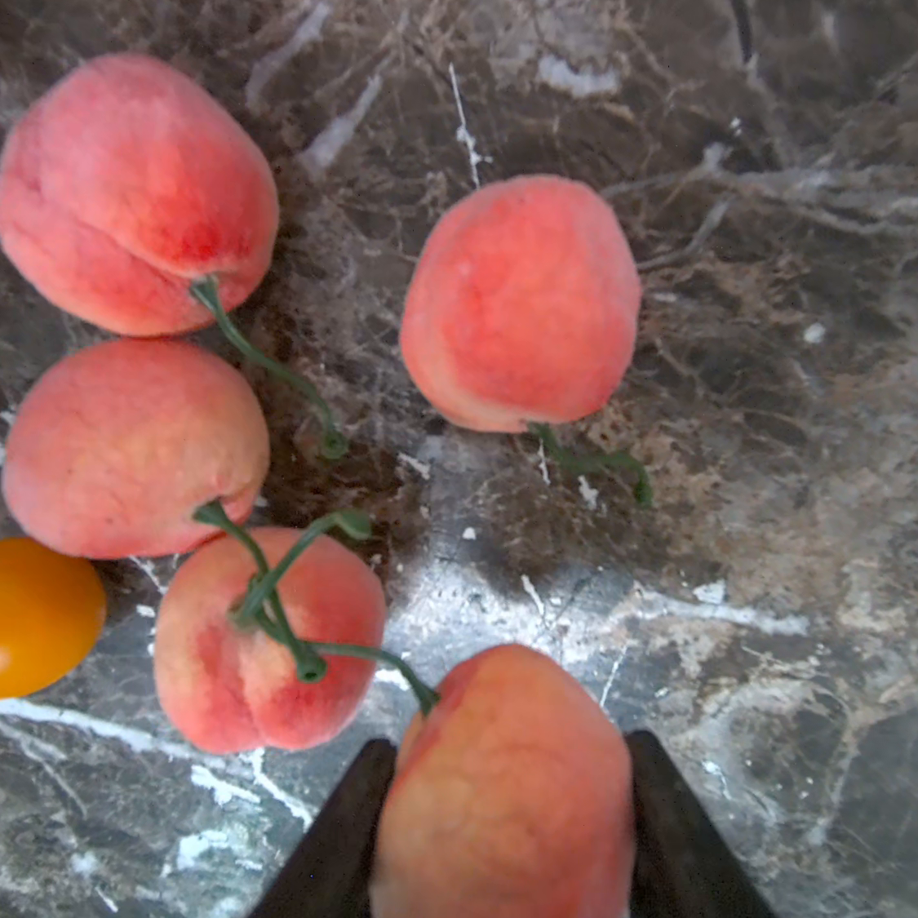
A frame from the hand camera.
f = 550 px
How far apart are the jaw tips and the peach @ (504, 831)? Distance is 3.0 centimeters.
